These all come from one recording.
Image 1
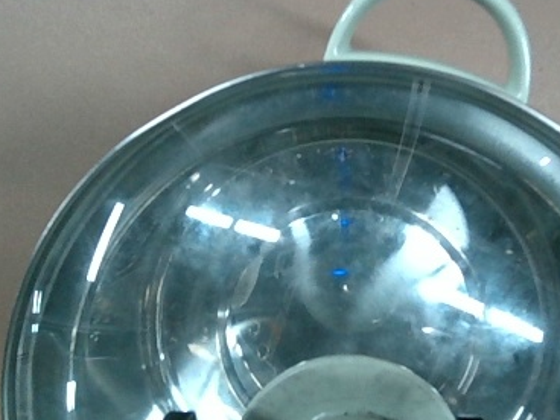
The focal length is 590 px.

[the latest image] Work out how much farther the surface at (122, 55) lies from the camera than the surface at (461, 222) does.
8.5 centimetres
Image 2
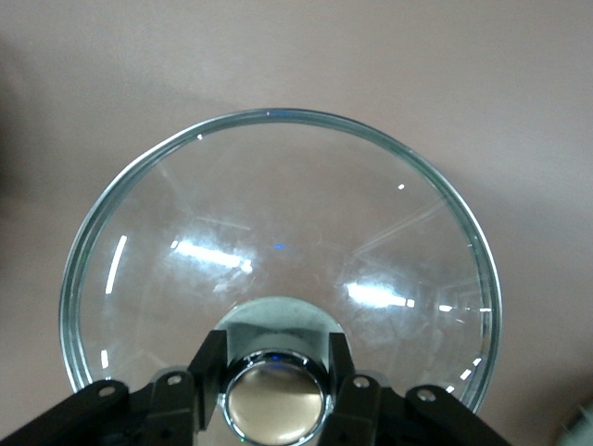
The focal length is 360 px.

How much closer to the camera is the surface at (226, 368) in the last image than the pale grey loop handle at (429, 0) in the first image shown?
15.6 centimetres
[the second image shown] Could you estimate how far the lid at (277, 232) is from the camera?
43.4 centimetres
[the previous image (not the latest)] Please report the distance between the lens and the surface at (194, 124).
19.7 centimetres
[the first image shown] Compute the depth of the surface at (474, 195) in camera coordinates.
22.6 centimetres
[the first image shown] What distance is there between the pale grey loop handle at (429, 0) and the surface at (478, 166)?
13.8 centimetres
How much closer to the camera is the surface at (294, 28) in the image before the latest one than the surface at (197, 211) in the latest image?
8.1 centimetres
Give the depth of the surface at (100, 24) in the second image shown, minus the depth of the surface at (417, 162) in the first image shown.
12.0 centimetres
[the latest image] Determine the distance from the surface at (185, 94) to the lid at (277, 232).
18.1 centimetres
